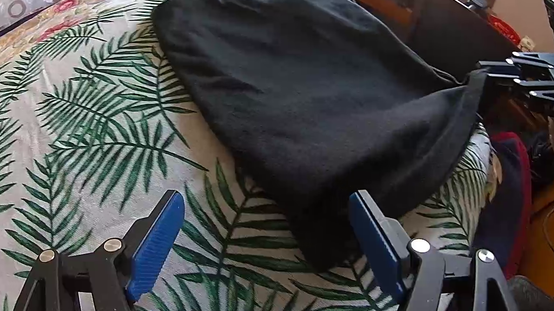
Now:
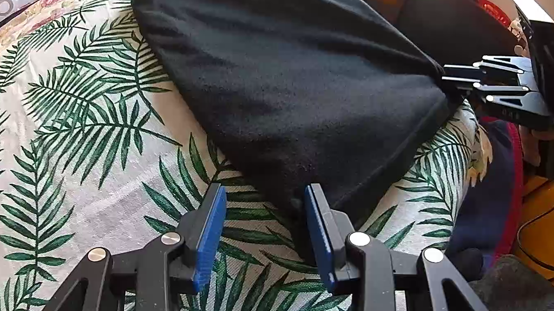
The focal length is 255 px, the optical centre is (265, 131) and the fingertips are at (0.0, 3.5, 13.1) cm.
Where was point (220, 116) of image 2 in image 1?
[249, 143]
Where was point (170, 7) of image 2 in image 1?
[192, 24]
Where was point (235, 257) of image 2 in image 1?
[263, 285]
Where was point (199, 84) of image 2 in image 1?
[223, 106]
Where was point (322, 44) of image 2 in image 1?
[344, 68]
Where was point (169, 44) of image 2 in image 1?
[192, 63]
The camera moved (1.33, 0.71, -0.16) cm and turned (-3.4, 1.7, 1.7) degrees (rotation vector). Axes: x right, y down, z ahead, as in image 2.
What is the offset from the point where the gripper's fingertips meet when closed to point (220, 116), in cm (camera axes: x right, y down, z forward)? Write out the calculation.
Same point in image 1: (249, 143)
Lens distortion: small
With the camera's turn undone = (249, 143) rotated by (3.4, -1.7, -1.7) degrees = (242, 128)
Shift in x = 242 - 220 = 22 px
Pixels from centre = 242 - 265 = -23 px
Depth = (focal length × move right - pixels from centre × move ahead) / shift = (255 × 1.33 - (-23) × (-0.16)) / 22 = (339.15 - 3.68) / 22 = 335.47 / 22 = 15.2 cm
Right of the camera = (x - centre x) × depth / focal length = (220 - 265) × 15.2 / 255 = -2.7 cm
Down from the camera = (y - centre y) × depth / focal length = (116 - 131) × 15.2 / 255 = -0.9 cm
Offset = (right, down, depth) - fingertips = (-2.7, -0.9, 15.2) - (0.0, 3.5, 13.1) = (-2.7, -4.4, 2.1) cm
Between the fingers? no
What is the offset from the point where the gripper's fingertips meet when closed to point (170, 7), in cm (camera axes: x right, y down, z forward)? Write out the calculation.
Same point in image 1: (192, 24)
Lens distortion: too large to triangulate
Depth ≈ 22.2 cm
Right of the camera ≈ -9.5 cm
Down from the camera ≈ -12.5 cm
Offset = (right, down, depth) - fingertips = (-9.5, -12.5, 22.2) - (0.0, 3.5, 13.1) = (-9.5, -16.0, 9.1) cm
Between the fingers? no
